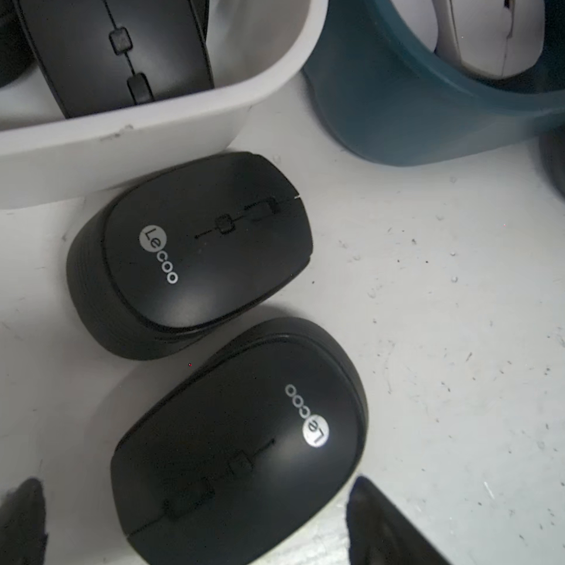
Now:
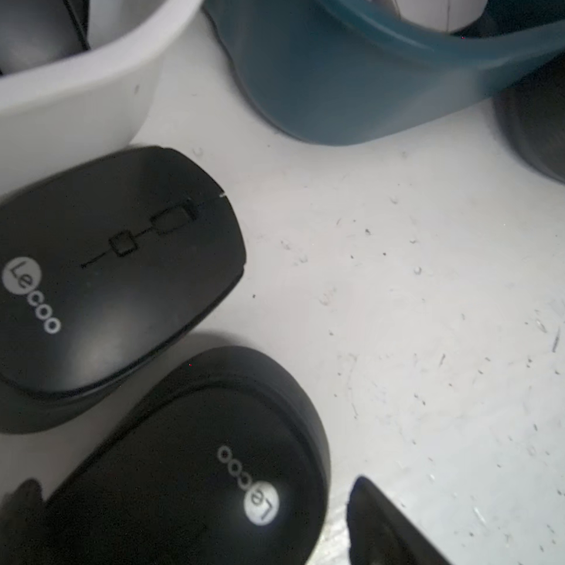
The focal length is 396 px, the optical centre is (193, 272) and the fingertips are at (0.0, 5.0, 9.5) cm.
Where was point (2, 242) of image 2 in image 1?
[139, 212]
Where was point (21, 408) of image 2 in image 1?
[141, 337]
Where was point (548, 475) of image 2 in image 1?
[554, 468]
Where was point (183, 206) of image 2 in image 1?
[268, 201]
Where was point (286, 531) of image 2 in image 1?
[332, 455]
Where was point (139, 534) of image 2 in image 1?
[222, 439]
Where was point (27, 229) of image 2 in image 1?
[157, 205]
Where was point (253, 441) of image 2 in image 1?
[313, 385]
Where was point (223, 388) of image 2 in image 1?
[292, 343]
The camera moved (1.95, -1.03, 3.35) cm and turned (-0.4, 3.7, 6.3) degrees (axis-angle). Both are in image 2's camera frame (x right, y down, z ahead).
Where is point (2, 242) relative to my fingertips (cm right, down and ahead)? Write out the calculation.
In image 1: (139, 212)
Lens distortion: small
Corrected for the turn = (139, 212) rotated by (0.4, -3.7, -6.3) degrees = (106, 216)
Parallax in x = 106 − 2 = 104 px
Pixels from centre = 106 − 193 = -87 px
Depth = (focal length × move right − pixels from centre × move ahead) ÷ parallax = (396 × 1.95 − (-87) × 3.35) ÷ 104 = (772.2 − (-291.45)) ÷ 104 = 1063.65 ÷ 104 = 10.2 cm
Right of the camera = (x − centre x) × depth ÷ focal length = (2 − 193) × 10.2 ÷ 396 = -4.9 cm
Down from the camera = (y − centre y) × depth ÷ focal length = (242 − 272) × 10.2 ÷ 396 = -0.8 cm
Offset = (right, down, depth) − fingertips = (-4.9, -0.8, 10.2) − (0.0, 5.0, 9.5) = (-4.9, -5.8, 0.7) cm
Between the fingers? no
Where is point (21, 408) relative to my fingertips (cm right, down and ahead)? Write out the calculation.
In image 1: (141, 337)
Lens distortion: small
Corrected for the turn = (141, 337) rotated by (0.4, -3.7, -6.3) degrees = (122, 342)
Parallax in x = 122 − 21 = 101 px
Pixels from centre = 122 − 193 = -71 px
Depth = (focal length × move right − pixels from centre × move ahead) ÷ parallax = (396 × 1.95 − (-71) × 3.35) ÷ 101 = (772.2 − (-237.85)) ÷ 101 = 1010.05 ÷ 101 = 10.0 cm
Right of the camera ≈ -4.3 cm
Down from the camera ≈ 3.2 cm
Offset = (right, down, depth) − fingertips = (-4.3, 3.2, 10.0) − (0.0, 5.0, 9.5) = (-4.3, -1.8, 0.5) cm
Between the fingers? maybe
